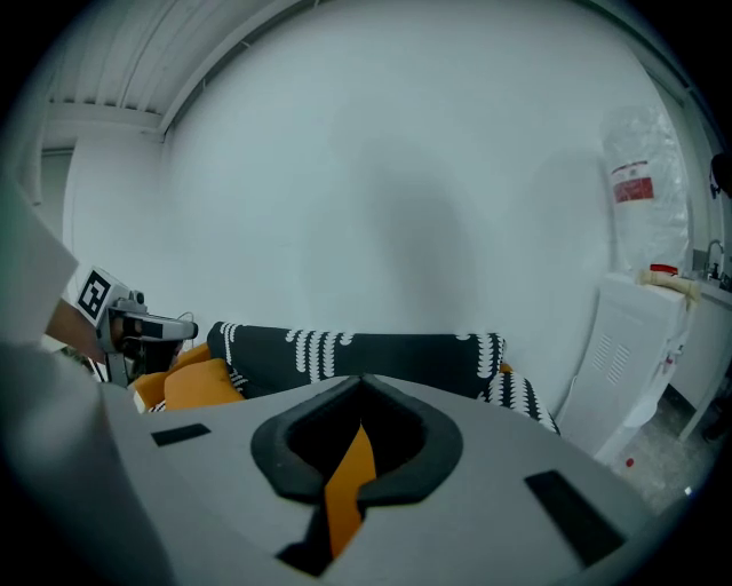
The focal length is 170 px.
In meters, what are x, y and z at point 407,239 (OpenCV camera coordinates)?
(0.137, -0.148, 0.515)

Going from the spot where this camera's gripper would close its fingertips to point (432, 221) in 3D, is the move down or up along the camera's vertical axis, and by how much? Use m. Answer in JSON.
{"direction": "up", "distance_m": 0.251}

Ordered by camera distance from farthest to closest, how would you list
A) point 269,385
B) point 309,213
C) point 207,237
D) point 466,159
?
point 207,237, point 269,385, point 309,213, point 466,159

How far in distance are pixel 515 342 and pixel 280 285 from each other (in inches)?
36.59

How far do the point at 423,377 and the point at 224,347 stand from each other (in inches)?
43.14

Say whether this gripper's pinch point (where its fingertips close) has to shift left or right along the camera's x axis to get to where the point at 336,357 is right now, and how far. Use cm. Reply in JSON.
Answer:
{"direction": "left", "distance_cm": 8.9}

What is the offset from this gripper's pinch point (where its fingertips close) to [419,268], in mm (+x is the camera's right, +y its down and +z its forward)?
(181, -113, 417)

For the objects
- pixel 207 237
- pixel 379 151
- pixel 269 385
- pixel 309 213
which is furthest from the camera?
pixel 207 237

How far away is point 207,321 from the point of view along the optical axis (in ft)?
3.33

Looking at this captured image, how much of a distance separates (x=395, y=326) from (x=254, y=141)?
104.6 centimetres

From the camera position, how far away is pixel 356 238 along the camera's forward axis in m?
0.56

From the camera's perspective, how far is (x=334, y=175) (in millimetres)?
535

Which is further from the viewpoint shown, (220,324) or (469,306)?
(220,324)

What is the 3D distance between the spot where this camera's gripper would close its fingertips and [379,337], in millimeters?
508

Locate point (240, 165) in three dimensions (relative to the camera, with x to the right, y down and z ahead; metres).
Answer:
(-0.610, -0.611, 0.653)

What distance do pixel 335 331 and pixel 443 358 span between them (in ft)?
1.32

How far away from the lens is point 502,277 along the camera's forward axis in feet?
1.46

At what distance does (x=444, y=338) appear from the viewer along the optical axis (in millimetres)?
520

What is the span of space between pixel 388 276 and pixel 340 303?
0.21 m

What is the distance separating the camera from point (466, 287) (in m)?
0.49

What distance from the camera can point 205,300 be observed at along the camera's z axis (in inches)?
38.30

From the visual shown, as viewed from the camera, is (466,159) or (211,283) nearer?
(466,159)

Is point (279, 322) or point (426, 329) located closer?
point (426, 329)

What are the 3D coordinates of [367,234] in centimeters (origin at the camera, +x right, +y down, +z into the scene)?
(1.5, -17.4, 54.9)

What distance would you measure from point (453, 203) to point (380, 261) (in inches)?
11.31

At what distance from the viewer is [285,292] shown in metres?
0.71

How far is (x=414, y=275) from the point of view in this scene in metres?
0.53
